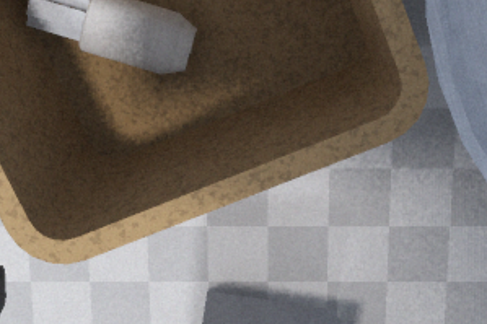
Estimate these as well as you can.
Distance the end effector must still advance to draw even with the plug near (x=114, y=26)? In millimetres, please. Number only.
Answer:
83
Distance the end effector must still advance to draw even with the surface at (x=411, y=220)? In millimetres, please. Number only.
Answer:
98
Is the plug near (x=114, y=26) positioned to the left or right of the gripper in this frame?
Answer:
left
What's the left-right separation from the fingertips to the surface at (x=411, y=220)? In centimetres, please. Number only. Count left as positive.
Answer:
-4.6
